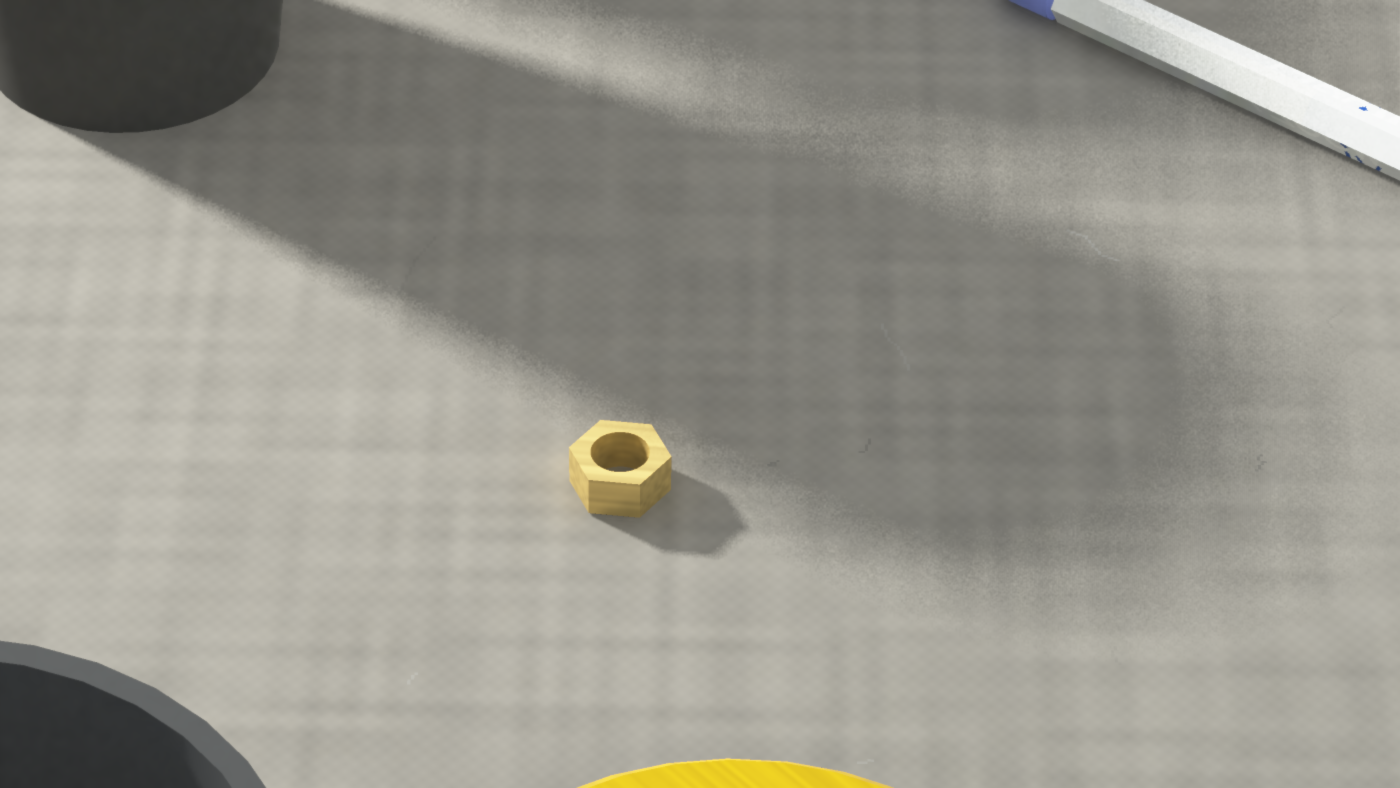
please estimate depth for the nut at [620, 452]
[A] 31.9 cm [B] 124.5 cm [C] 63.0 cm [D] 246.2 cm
C
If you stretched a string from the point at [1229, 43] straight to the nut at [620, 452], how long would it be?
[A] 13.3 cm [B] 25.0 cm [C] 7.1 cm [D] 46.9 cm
A
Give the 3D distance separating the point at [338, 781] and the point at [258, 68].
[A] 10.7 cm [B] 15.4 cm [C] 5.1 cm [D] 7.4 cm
B
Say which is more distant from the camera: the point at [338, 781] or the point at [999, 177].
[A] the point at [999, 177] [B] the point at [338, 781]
A
